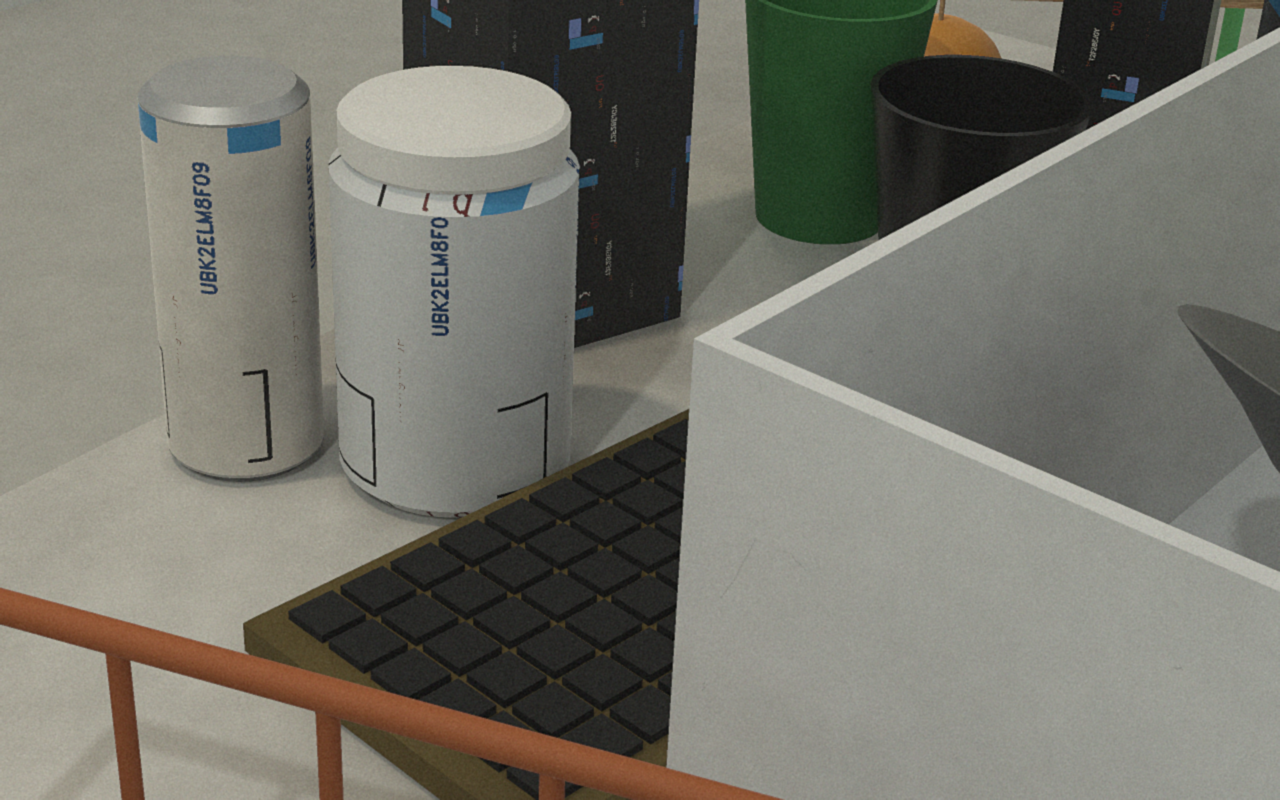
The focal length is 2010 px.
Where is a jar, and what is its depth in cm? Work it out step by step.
Location: (453, 285)
Opposite edges: (453, 66), (453, 517)
Size in the image = 517 − 66 = 451 px
Physical size ≈ 14.6 cm
Distance = focal length × physical size ÷ size in the image = 2010 × 14.6 ÷ 451 = 65.1 cm
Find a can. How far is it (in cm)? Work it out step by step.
Location: (234, 264)
Opposite edges: (222, 56), (240, 481)
Size in the image = √((240 − 222)² + (481 − 56)²) = 425 px
Physical size ≈ 13.9 cm
Distance = focal length × physical size ÷ size in the image = 2010 × 13.9 ÷ 425 = 65.7 cm
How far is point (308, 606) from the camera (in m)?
0.587
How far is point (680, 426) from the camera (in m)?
0.686
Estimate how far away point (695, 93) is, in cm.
267.2
